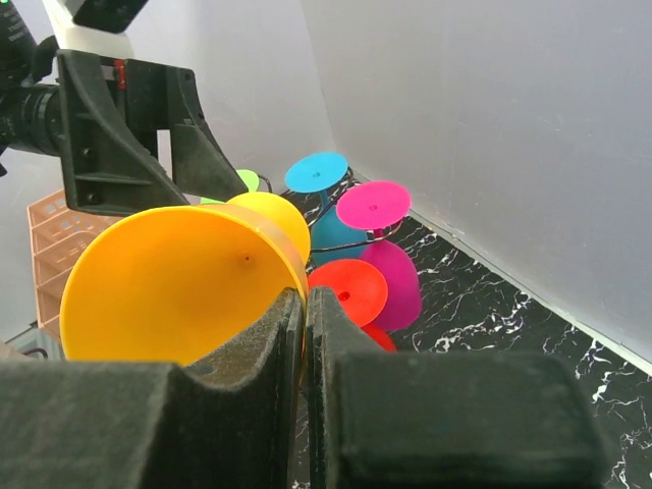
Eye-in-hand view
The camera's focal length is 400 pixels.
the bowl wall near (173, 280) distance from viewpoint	0.166 m
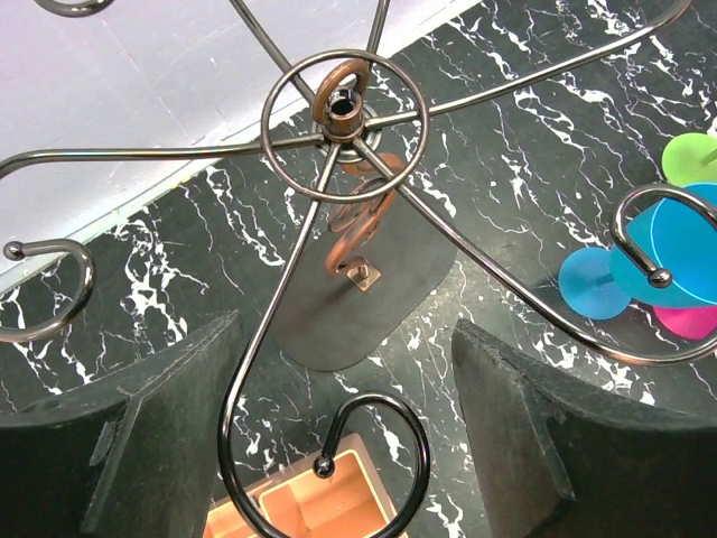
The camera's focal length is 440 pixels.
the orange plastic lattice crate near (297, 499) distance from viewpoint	0.415 m
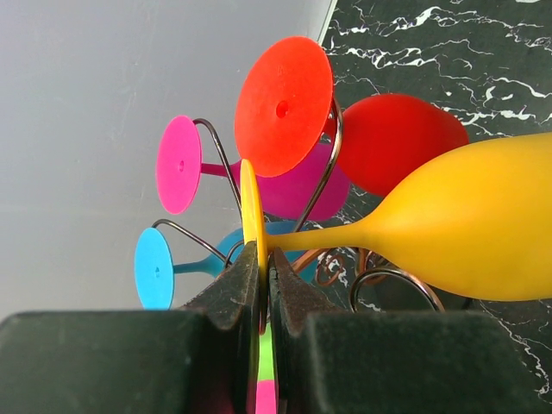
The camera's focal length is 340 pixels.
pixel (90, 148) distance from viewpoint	0.499 m
